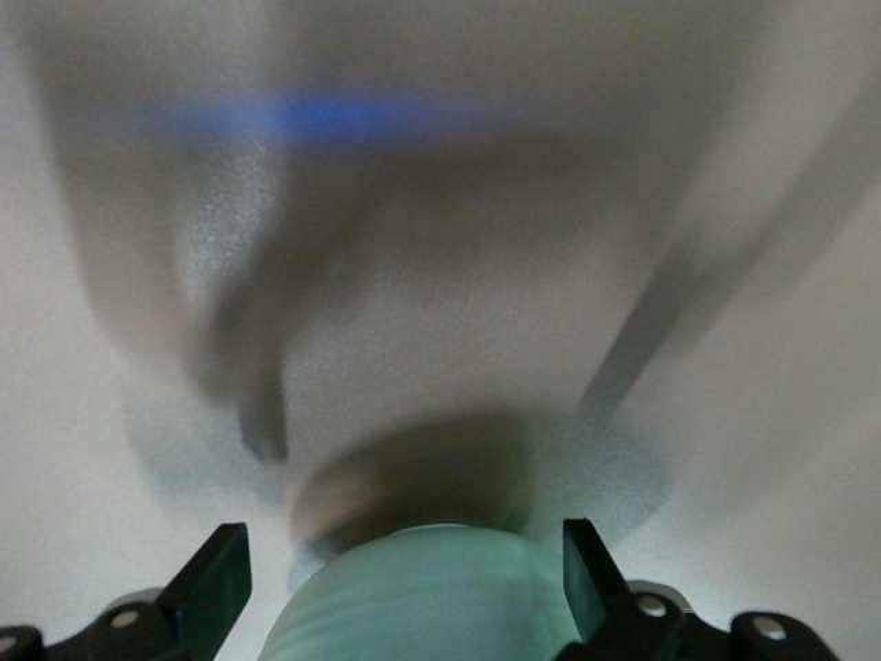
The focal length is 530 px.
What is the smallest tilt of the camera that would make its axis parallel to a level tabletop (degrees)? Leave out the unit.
48
